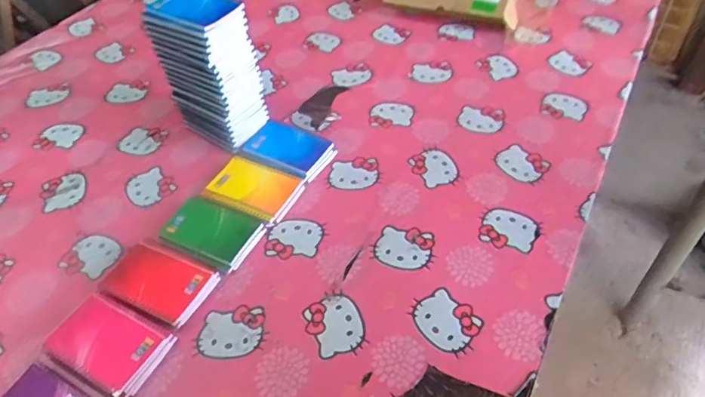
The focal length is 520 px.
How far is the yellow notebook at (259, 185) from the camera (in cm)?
81.3
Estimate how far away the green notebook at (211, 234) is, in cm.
76.0
